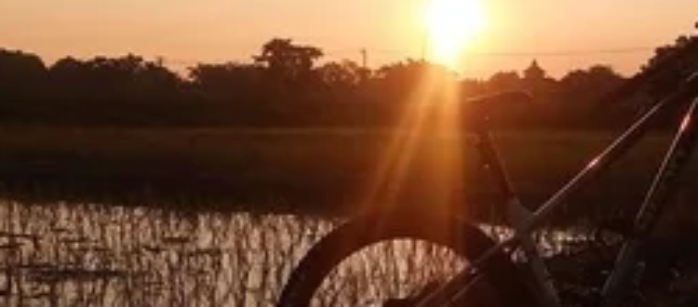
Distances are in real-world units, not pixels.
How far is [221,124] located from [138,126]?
11.8 feet

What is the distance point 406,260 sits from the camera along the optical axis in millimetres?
10787

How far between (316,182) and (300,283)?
2236 cm

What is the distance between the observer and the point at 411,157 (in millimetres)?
6177

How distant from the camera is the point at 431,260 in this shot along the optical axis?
20.3 feet

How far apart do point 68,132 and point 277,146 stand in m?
9.01

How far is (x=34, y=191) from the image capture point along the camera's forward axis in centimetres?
2361

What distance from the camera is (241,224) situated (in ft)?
55.3

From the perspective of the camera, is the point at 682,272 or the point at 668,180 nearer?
the point at 668,180

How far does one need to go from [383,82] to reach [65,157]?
39984mm

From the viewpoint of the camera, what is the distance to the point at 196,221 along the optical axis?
16.7m

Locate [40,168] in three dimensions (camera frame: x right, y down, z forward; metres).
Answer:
(-6.25, 0.32, 31.31)

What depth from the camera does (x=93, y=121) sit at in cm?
4831

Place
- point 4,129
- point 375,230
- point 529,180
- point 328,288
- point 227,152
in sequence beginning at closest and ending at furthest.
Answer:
point 375,230 < point 328,288 < point 529,180 < point 227,152 < point 4,129

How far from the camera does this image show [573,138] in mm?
38290

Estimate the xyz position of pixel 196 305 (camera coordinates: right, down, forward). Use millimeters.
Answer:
(-1075, 1081, 10791)

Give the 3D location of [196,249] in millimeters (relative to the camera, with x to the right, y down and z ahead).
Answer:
(-1426, 910, 14344)

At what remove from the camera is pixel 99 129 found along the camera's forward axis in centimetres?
4417

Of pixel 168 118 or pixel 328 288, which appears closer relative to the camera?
pixel 328 288

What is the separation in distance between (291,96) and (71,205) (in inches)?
1311

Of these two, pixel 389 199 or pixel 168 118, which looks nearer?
pixel 389 199

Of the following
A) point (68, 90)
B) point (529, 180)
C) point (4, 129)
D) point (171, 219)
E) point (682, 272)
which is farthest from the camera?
point (68, 90)

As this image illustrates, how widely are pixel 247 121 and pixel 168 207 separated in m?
29.6
